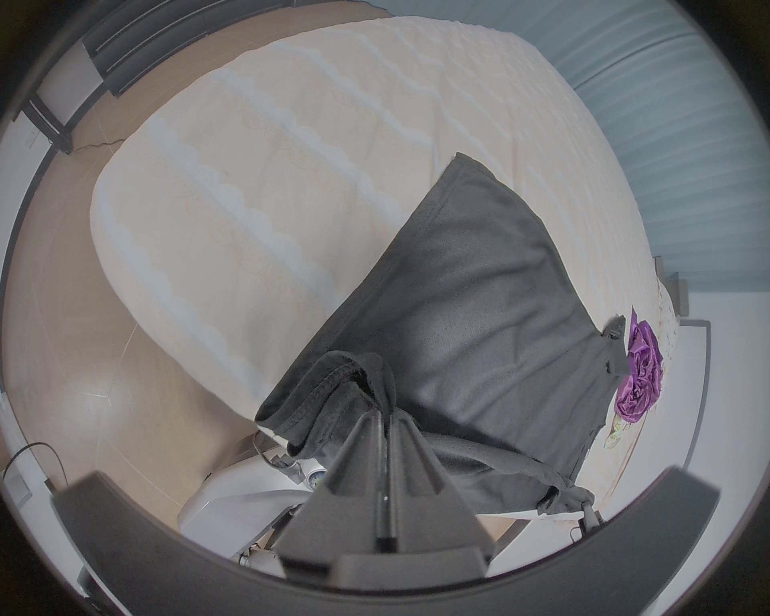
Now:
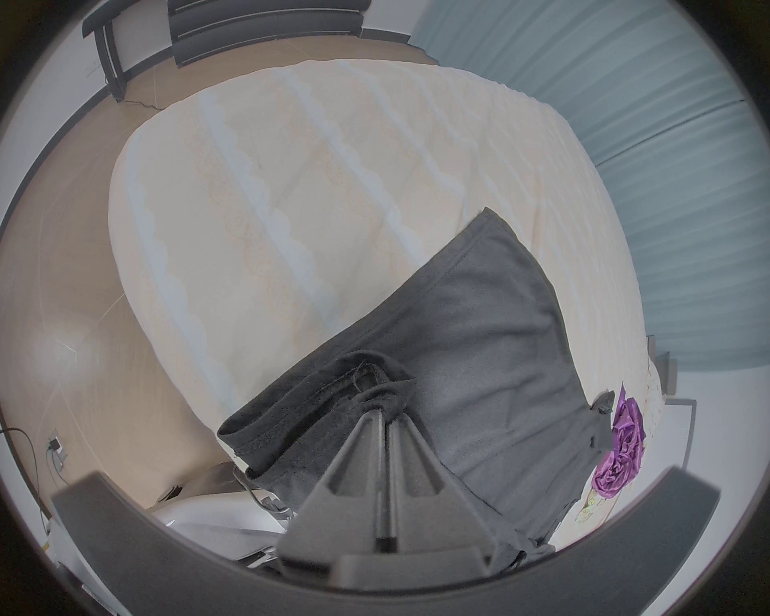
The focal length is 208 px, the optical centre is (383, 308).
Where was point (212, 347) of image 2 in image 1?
[232, 347]
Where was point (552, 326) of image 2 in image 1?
[546, 259]
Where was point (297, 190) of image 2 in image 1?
[267, 185]
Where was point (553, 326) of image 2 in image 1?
[548, 258]
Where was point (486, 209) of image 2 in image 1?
[458, 155]
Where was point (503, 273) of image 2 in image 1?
[485, 216]
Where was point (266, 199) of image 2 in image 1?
[241, 203]
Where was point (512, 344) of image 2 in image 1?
[506, 283]
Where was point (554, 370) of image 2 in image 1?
[556, 301]
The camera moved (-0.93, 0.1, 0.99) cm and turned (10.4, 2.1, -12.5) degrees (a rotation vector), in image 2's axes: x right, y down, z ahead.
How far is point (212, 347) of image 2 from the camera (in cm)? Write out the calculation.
Same point in image 1: (232, 347)
Lens distortion: too large to triangulate
Depth by eye: about 9.8 cm
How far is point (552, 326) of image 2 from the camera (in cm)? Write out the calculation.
Same point in image 1: (546, 259)
Lens distortion: too large to triangulate
Depth by eye: about 19.2 cm
